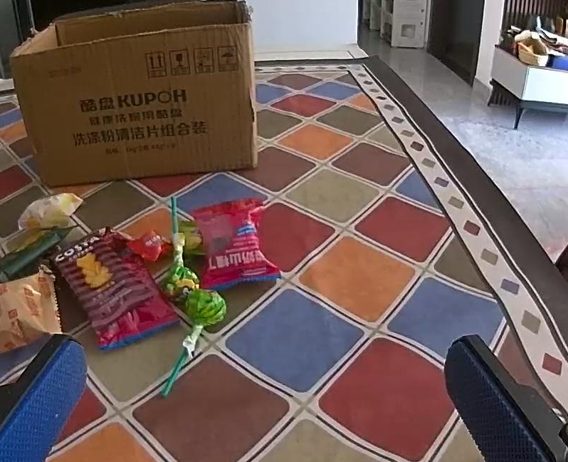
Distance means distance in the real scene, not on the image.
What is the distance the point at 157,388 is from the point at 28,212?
0.20 m

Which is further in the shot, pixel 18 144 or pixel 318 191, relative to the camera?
pixel 18 144

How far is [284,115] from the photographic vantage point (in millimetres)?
546

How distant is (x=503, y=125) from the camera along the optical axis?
88.85 inches

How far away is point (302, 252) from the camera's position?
0.34 meters

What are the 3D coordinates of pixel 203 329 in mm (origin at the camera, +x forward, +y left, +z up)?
(281, 53, -65)

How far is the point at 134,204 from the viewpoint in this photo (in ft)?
1.30

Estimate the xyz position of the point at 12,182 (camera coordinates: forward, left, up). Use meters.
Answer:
(0.432, 0.310, 0.052)

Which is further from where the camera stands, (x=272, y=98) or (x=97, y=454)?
(x=272, y=98)

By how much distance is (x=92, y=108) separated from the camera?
368 millimetres

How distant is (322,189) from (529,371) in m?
0.25

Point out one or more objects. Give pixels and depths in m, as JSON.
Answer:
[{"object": "maroon Costa pack", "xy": [117, 294], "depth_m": 0.270}, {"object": "orange biscuit pack", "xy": [14, 315], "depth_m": 0.238}, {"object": "pink packet", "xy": [235, 244], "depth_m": 0.311}]

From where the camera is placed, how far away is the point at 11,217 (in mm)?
380

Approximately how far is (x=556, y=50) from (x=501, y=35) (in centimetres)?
39.9

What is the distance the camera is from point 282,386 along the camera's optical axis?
0.796 feet

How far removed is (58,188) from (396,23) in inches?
142.91

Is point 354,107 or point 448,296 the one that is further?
point 354,107

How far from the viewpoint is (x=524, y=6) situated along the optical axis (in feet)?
6.92
